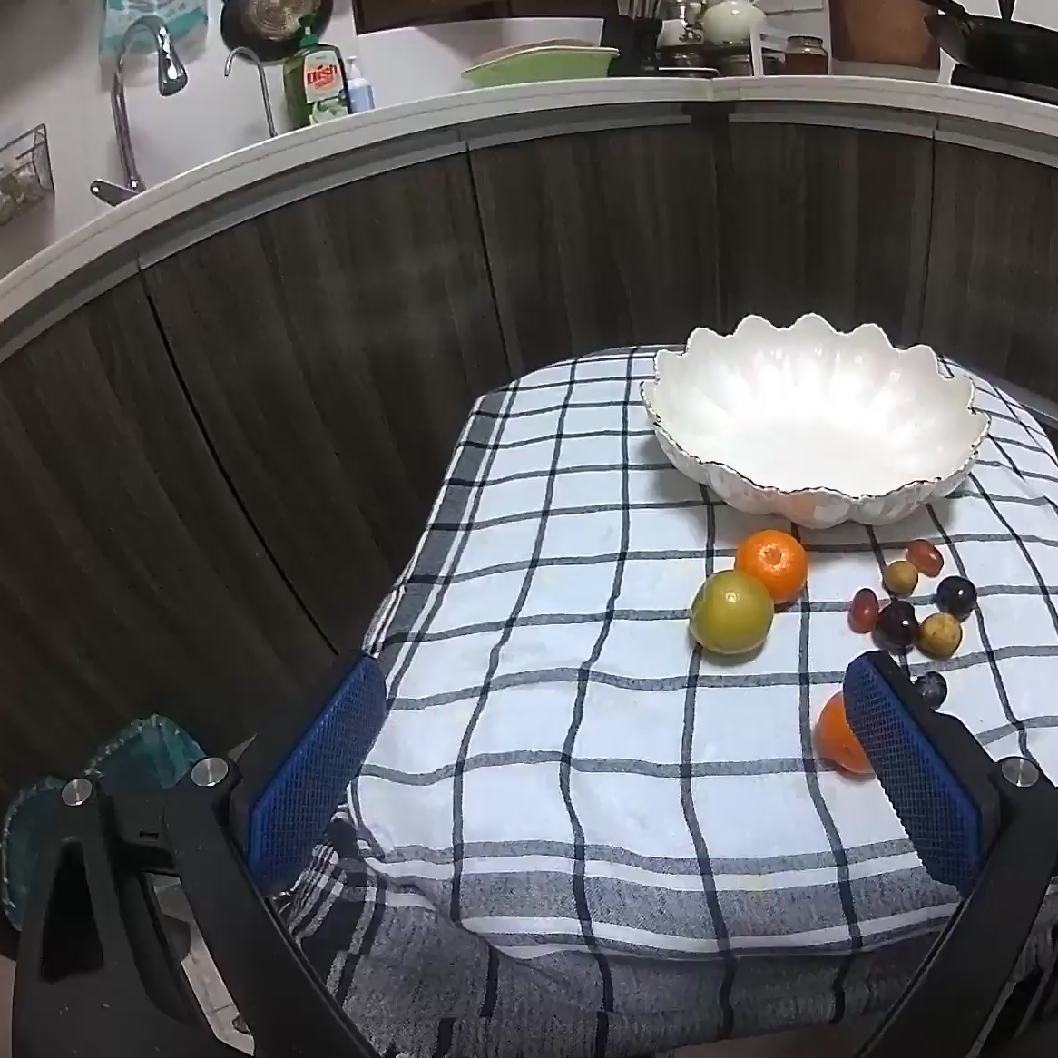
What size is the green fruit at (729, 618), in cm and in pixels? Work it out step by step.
True size ~ 4.6 cm
Edges: (713, 651), (751, 575)
Size in pixels = sqrt((751 - 713)**2 + (651 - 575)**2) = 85 px
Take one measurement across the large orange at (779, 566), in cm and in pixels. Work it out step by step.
True size ~ 4.7 cm
Edges: (747, 537), (803, 587)
Size in pixels = sqrt((803 - 747)**2 + (587 - 537)**2) = 75 px
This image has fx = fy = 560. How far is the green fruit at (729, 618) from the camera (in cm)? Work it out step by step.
Depth = focal length * true size / size in pixels = 560 * 4.6 / 85 = 30.3 cm
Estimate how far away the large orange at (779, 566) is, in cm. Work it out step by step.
Depth = focal length * true size / size in pixels = 560 * 4.7 / 75 = 35.1 cm
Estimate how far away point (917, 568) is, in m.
0.341
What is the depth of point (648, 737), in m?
0.273
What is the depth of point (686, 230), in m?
0.845
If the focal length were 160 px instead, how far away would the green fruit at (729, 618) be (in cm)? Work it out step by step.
Depth = focal length * true size / size in pixels = 160 * 4.6 / 85 = 8.7 cm
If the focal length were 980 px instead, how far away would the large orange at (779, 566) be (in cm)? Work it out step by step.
Depth = focal length * true size / size in pixels = 980 * 4.7 / 75 = 61.4 cm
